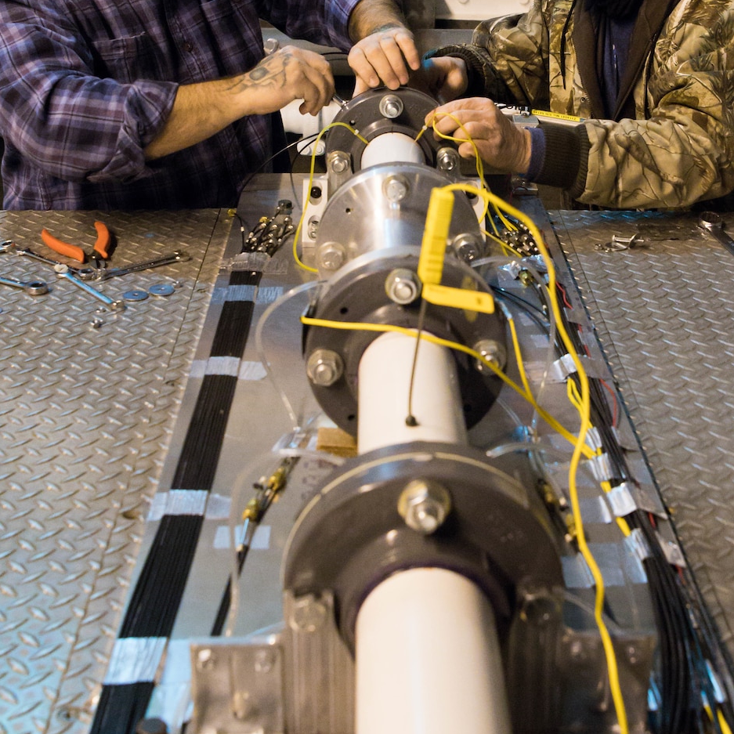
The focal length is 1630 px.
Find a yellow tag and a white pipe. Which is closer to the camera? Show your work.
Yellow tag: pixel (437, 256), depth ≈ 159.4 cm
White pipe: pixel (429, 721), depth ≈ 119.4 cm
Compare the depths: 119.4 < 159.4
Closer: white pipe
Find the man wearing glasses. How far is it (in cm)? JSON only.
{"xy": [155, 15], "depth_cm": 274.9}
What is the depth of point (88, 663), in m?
1.576
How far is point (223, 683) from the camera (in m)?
1.464
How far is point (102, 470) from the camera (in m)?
1.866
